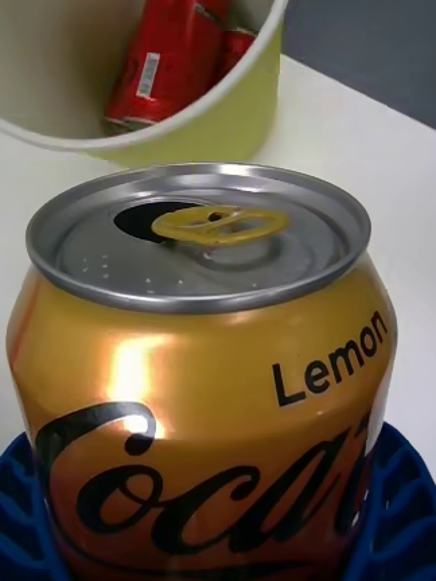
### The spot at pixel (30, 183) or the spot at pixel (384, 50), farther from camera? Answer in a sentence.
Of the spot at pixel (30, 183) and the spot at pixel (384, 50), the one sitting further away is the spot at pixel (384, 50).

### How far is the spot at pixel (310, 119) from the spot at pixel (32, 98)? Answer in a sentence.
The distance of the spot at pixel (310, 119) from the spot at pixel (32, 98) is about 24.0 cm.

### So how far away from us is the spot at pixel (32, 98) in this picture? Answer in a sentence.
Measured from the camera, the spot at pixel (32, 98) is 34.8 cm away.

